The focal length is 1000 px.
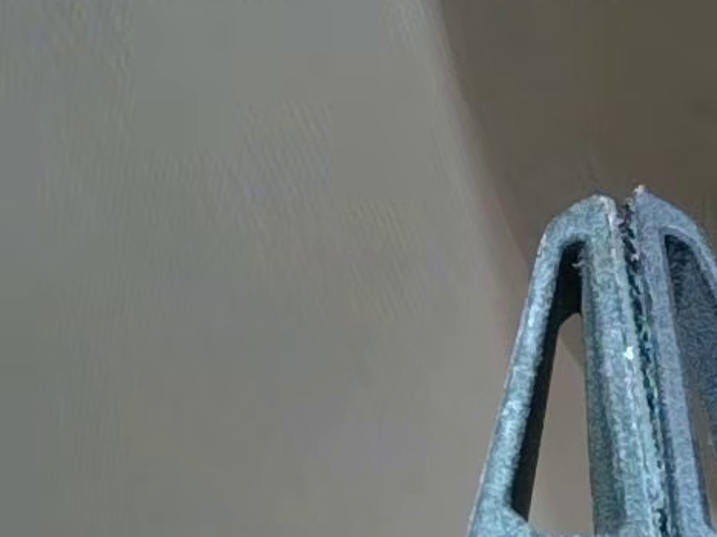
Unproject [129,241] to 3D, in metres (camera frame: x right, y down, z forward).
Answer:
(-0.045, -0.005, 0.214)

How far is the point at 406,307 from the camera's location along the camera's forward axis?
0.257 meters

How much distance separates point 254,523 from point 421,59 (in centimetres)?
13.2

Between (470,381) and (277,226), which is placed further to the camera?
(470,381)

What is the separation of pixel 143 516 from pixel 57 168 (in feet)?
0.317

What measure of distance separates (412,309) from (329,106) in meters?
0.065

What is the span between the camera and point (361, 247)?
0.789 ft

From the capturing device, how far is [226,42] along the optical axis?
7.89 inches

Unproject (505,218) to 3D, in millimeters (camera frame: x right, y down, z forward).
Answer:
(40, -13, 260)

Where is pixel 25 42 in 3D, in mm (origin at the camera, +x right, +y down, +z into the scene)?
(-56, -39, 185)

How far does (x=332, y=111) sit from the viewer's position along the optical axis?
21.8cm

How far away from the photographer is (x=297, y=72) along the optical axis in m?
0.210

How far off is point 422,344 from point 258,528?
67 mm

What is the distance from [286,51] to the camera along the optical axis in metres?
0.206

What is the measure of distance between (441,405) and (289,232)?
83 mm

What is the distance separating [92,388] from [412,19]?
0.347 feet

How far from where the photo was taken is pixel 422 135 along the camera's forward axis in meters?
0.232

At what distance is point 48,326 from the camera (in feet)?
0.708

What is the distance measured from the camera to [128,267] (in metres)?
0.217

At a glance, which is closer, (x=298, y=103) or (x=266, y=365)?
(x=298, y=103)
